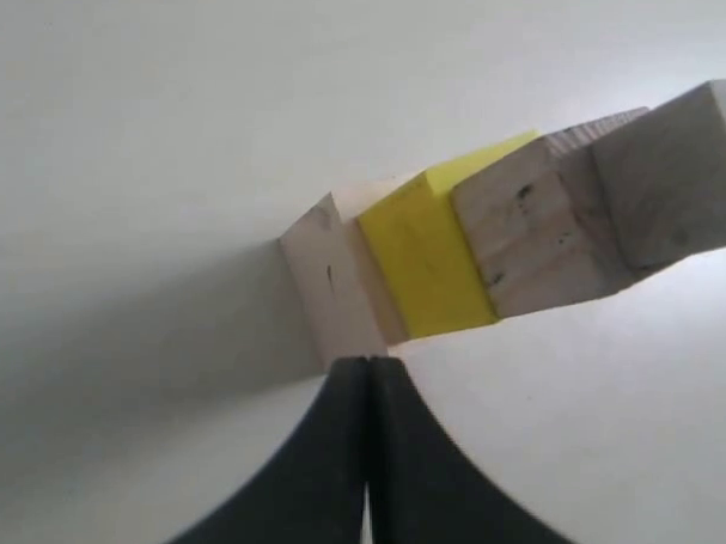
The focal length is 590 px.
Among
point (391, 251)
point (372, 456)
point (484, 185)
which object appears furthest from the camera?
point (391, 251)

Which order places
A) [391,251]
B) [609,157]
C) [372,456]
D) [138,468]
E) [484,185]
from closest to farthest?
[372,456] < [609,157] < [484,185] < [391,251] < [138,468]

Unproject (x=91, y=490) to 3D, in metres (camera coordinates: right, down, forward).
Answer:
(-0.119, 0.096, 0.267)

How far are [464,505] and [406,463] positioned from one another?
1.2 cm

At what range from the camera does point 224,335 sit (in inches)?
11.99

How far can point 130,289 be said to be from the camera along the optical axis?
0.953 ft

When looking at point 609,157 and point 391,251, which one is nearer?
point 609,157

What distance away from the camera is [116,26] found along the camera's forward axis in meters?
0.316

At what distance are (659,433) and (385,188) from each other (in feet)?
0.939

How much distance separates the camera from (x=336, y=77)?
36.8 cm

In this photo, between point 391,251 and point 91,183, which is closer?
point 391,251

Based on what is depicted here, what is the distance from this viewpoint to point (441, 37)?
0.412 meters

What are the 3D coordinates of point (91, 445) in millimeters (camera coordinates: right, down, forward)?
(-121, 77, 271)

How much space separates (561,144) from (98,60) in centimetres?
25.3

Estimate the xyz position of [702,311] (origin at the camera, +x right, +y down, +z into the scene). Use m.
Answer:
(0.264, 0.030, 0.462)

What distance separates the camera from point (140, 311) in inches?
11.44

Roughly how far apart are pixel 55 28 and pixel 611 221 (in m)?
0.288

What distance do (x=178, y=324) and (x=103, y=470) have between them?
0.072m

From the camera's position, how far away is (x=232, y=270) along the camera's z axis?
1.028 ft

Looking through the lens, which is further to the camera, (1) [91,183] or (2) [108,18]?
(2) [108,18]

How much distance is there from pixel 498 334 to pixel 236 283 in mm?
169

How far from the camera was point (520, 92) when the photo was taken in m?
0.433

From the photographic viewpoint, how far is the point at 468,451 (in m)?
0.350
